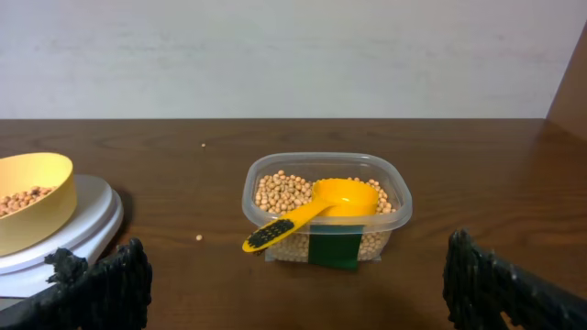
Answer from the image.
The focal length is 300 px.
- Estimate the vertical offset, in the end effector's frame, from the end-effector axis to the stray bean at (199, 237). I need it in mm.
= 142 down
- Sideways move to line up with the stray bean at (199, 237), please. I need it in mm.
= 103 to the left
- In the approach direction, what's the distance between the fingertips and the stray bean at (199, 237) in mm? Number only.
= 194
